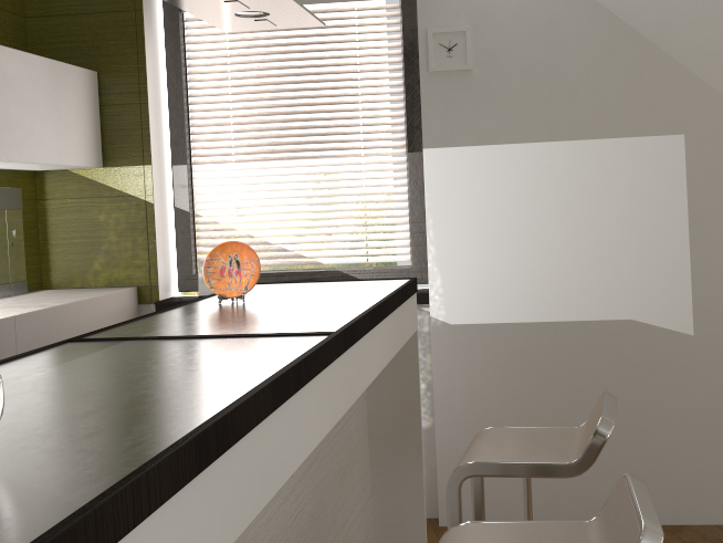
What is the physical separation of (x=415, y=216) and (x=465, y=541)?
2.62 metres

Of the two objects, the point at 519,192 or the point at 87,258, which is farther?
the point at 87,258

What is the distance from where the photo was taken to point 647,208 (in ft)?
13.2

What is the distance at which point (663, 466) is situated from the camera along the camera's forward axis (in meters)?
4.10

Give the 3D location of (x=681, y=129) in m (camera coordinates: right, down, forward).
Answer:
(1.33, -0.59, 3.98)

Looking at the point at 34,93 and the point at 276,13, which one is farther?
the point at 34,93

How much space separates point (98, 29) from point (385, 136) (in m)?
1.38

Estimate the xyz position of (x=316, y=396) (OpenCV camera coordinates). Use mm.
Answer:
(-90, 255, 2023)

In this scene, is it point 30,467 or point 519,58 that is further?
point 519,58

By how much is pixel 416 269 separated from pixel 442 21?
44.0 inches

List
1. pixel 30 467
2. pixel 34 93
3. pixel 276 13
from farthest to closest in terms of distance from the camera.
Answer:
1. pixel 34 93
2. pixel 276 13
3. pixel 30 467

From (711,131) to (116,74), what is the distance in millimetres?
2625

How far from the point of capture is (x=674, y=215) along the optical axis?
4.01 m

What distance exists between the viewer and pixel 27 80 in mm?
3888

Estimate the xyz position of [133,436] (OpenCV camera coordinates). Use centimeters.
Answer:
(-30, 22, 135)

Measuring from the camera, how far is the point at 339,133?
453cm

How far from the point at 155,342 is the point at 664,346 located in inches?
98.3

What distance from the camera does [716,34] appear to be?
154 inches

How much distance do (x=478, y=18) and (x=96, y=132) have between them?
1.78m

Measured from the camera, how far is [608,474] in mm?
4144

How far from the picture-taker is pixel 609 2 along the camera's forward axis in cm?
399

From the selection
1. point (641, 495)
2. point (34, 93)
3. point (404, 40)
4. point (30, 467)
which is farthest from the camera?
point (404, 40)

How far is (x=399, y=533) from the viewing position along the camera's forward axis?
3.77 meters
